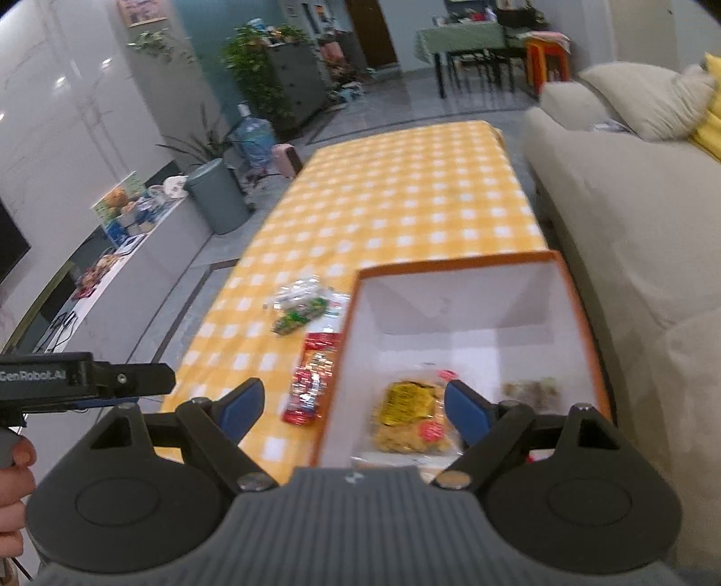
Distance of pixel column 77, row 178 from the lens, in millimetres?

1233

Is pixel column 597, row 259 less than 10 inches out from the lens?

no

